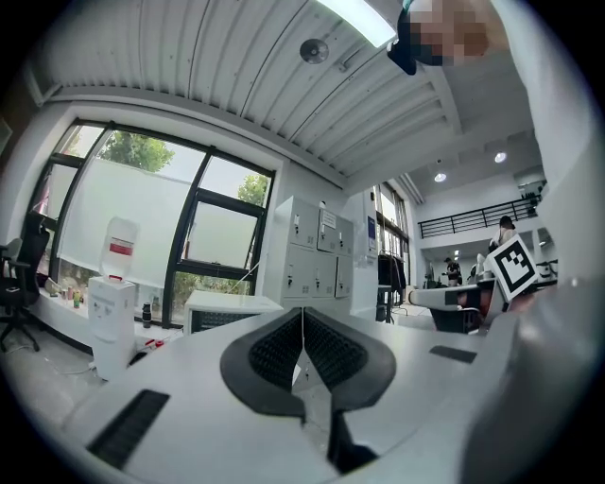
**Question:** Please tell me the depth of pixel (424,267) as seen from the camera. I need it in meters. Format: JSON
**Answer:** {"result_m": 5.60}

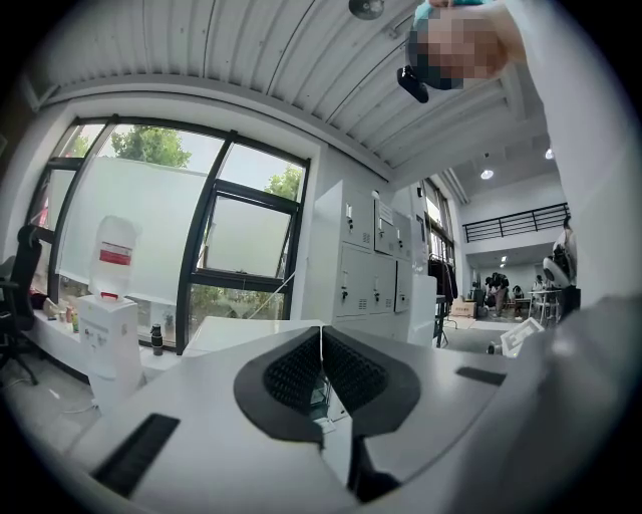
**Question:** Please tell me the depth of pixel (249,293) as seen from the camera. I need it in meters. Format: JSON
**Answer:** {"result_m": 1.30}

